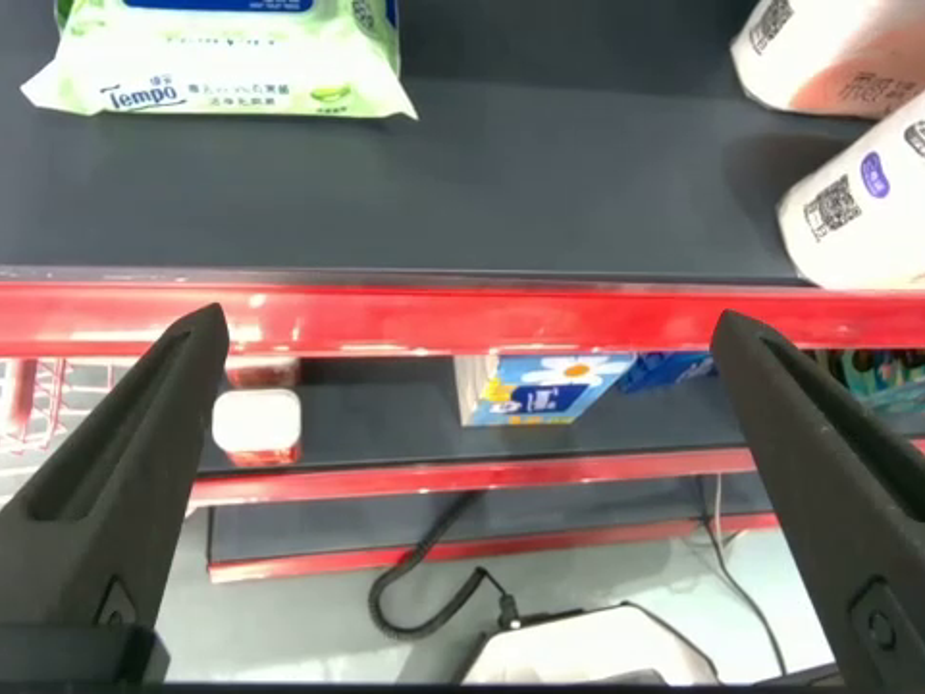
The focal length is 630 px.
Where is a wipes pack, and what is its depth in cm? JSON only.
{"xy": [155, 56], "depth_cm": 31.8}
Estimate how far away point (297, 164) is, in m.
0.35
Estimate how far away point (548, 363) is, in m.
0.58
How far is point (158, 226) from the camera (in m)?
0.32
